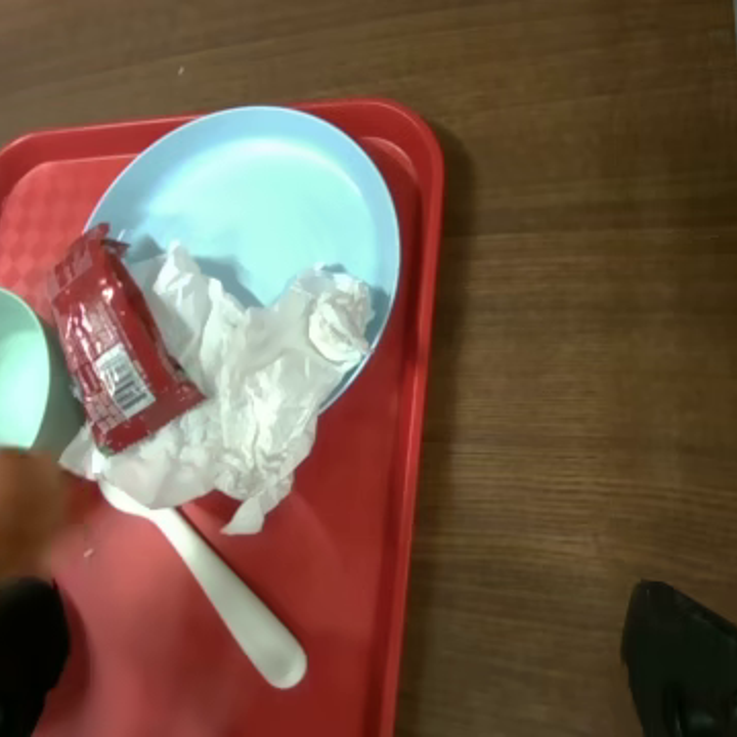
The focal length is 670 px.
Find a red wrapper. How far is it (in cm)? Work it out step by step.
Pixel: (117, 349)
Edges: (65, 362), (152, 316)
Span in the image = √((152 − 65)² + (362 − 316)²) = 98 px
Physical span ≈ 4.8 cm
Distance from the camera = focal length × physical span / span in the image = 670 × 4.8 / 98 = 32.8 cm
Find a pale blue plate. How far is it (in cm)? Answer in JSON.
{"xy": [246, 187], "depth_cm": 35.9}
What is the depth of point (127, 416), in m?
0.311
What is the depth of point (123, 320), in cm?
31.4
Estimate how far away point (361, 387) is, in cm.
31.6
